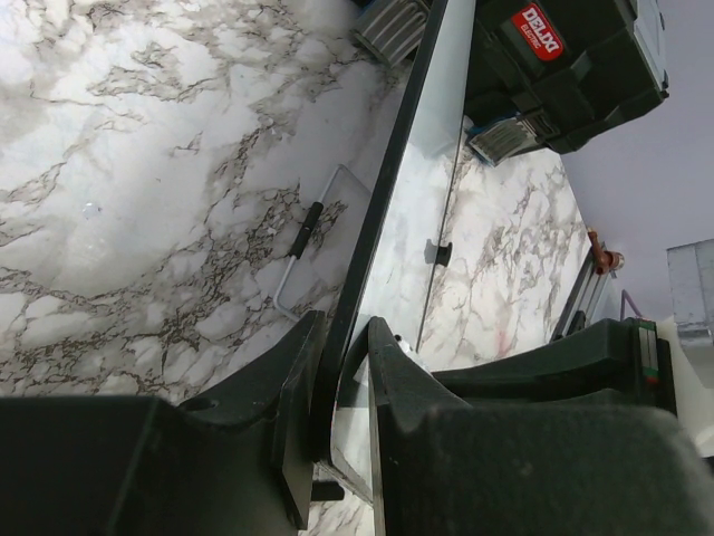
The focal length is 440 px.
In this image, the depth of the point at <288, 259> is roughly 0.366 m.
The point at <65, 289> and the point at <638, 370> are 0.300 m apart.
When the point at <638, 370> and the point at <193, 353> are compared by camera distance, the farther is the point at <193, 353>.
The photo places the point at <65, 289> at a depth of 0.253 m.
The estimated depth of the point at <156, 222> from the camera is 0.294 m.
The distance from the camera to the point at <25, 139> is 0.249 m.
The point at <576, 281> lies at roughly 0.803 m from the camera.
